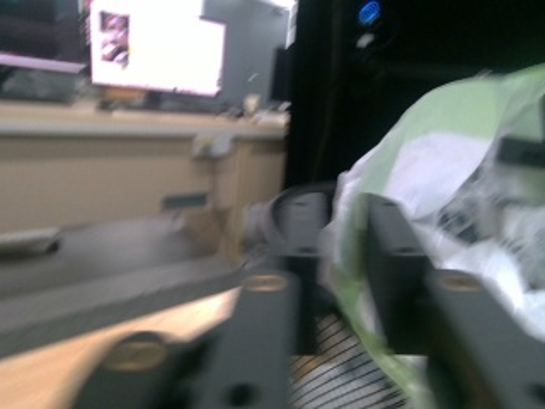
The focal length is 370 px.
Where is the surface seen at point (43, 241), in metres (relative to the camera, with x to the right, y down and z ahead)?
(-1.051, 0.169, 1.785)

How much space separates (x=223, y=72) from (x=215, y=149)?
19.92 inches

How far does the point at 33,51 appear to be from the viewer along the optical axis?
1.489 meters

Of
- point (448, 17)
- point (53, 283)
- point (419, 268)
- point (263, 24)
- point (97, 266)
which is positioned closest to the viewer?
point (419, 268)

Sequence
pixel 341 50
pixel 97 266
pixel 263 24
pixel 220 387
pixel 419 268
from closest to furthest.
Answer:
1. pixel 220 387
2. pixel 419 268
3. pixel 341 50
4. pixel 97 266
5. pixel 263 24

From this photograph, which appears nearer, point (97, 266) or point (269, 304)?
point (269, 304)

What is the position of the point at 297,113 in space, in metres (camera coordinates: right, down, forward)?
(0.108, -0.384, 1.553)

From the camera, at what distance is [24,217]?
4.351 ft

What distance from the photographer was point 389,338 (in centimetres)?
8.1

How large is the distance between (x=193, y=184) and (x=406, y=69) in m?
0.994

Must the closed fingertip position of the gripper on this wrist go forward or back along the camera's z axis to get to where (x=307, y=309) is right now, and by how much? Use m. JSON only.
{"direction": "back", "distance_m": 0.031}

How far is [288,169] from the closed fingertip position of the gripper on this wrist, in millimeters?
1554

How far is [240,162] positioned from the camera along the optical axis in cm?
173.4

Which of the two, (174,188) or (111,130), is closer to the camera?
(111,130)

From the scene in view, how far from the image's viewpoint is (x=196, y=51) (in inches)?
70.16

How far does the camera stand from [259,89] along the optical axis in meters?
4.528

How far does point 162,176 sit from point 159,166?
47mm

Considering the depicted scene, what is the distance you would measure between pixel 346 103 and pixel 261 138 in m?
0.436

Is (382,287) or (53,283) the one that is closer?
(382,287)

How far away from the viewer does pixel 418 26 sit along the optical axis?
1.341 metres

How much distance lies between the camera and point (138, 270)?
5.757 ft

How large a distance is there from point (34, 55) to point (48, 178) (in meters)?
0.538

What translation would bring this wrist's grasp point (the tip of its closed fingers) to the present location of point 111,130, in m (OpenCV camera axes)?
(-0.595, -0.273, 1.263)

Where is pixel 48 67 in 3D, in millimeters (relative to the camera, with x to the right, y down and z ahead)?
(-884, -545, 1531)

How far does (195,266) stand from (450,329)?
72.83 inches

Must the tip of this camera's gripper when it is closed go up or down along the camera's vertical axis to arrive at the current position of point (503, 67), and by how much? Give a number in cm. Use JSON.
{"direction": "up", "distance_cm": 44.5}

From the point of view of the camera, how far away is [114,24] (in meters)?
1.577
